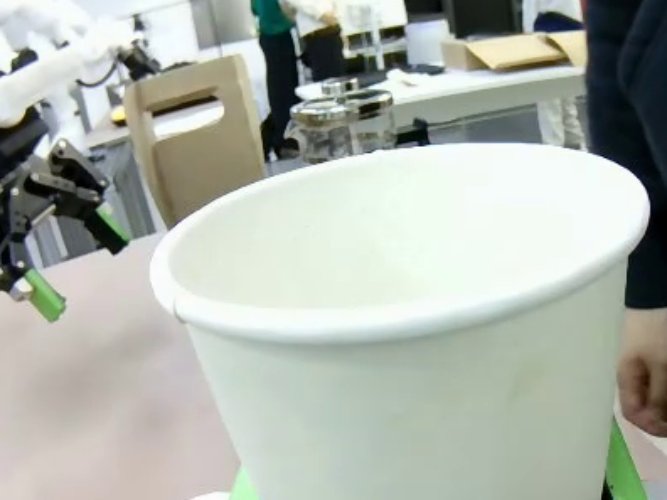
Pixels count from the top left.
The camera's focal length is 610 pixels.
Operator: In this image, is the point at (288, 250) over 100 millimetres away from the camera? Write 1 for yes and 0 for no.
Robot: 1
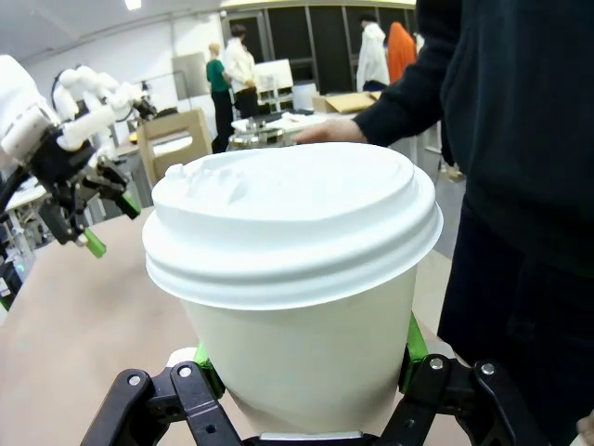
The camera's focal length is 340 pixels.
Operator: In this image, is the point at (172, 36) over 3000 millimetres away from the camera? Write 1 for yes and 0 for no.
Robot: 1
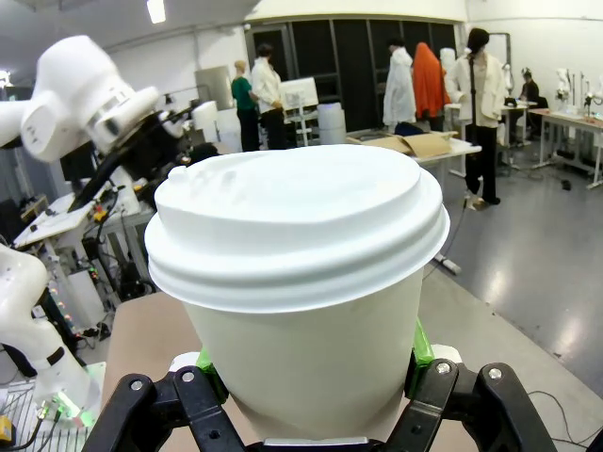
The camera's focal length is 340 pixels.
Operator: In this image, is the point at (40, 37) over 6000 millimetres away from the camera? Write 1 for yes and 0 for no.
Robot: 0
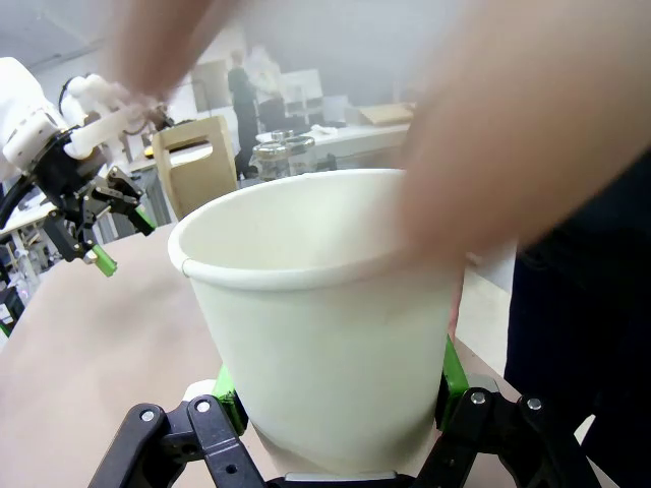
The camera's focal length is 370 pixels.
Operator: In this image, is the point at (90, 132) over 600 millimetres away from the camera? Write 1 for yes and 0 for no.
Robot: 0
